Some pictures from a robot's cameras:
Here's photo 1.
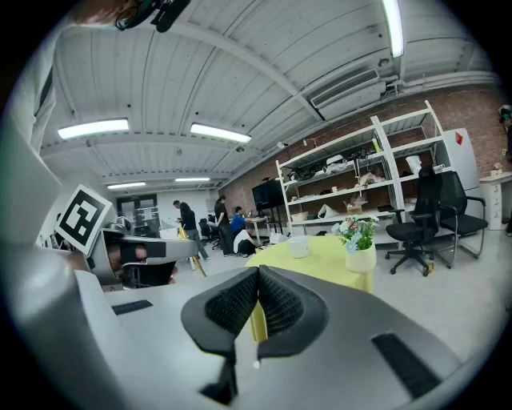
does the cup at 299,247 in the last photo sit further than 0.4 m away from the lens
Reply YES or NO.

YES

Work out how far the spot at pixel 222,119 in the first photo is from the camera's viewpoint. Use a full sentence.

The spot at pixel 222,119 in the first photo lies at roughly 2.3 m from the camera.

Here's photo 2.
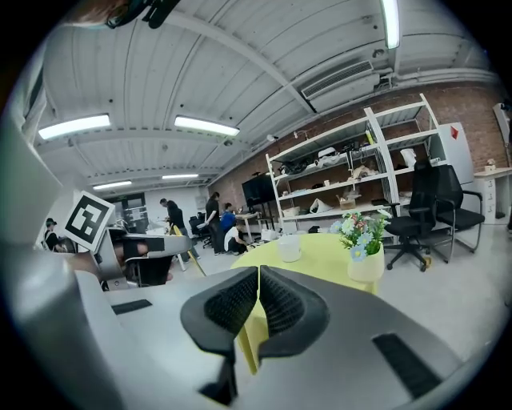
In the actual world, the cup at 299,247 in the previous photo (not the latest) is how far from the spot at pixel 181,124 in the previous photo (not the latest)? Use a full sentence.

The direct distance between the cup at 299,247 in the previous photo (not the latest) and the spot at pixel 181,124 in the previous photo (not the latest) works out to 3.0 m.

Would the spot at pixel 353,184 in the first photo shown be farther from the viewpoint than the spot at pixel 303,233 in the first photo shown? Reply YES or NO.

NO

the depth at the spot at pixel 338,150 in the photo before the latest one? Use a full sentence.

The camera sees the spot at pixel 338,150 in the photo before the latest one at a depth of 2.2 m.

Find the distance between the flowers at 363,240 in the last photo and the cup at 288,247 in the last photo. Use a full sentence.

Between the flowers at 363,240 in the last photo and the cup at 288,247 in the last photo, the distance is 0.3 m.

